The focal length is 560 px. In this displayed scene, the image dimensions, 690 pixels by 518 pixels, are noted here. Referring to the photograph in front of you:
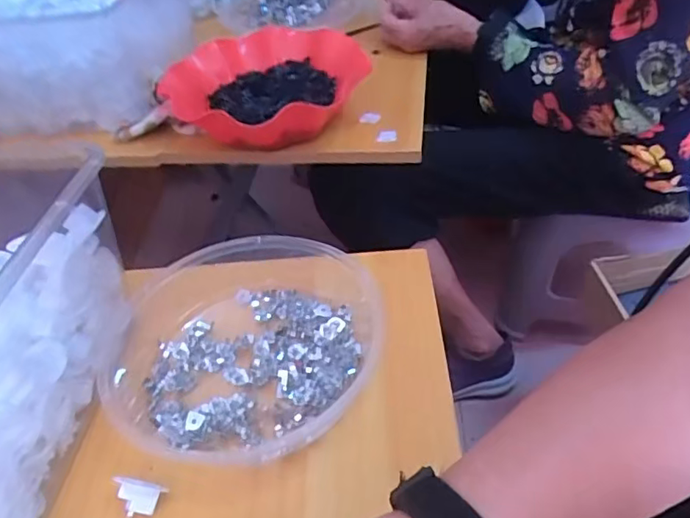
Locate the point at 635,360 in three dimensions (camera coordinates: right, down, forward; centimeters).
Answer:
(12.6, 4.4, 24.4)

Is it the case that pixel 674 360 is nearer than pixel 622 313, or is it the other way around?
pixel 674 360

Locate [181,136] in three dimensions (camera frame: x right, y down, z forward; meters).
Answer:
(-0.194, -0.145, 0.668)

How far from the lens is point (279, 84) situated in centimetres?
69.2

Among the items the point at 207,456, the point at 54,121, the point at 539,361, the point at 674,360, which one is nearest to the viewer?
the point at 674,360

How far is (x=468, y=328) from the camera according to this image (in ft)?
2.823

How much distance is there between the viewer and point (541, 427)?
24.1cm

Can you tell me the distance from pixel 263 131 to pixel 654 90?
0.426m

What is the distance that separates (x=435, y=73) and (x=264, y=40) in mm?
233

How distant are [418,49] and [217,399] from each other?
1.870 feet

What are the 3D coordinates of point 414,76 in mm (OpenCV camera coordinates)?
(93, -242, 749)

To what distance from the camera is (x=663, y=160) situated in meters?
0.690

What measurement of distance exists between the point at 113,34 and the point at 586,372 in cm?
58.4

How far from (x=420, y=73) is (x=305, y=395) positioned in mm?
517

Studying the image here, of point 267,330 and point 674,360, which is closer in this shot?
point 674,360

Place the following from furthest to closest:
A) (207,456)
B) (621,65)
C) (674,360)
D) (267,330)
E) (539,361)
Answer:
1. (539,361)
2. (621,65)
3. (267,330)
4. (207,456)
5. (674,360)

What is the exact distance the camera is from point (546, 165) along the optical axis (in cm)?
71.2

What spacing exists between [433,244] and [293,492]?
50.3 cm

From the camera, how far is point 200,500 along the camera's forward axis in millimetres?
337

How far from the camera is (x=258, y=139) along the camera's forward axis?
23.02 inches

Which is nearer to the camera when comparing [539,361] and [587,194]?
[587,194]

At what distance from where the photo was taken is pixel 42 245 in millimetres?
378

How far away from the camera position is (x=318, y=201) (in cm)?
79.9
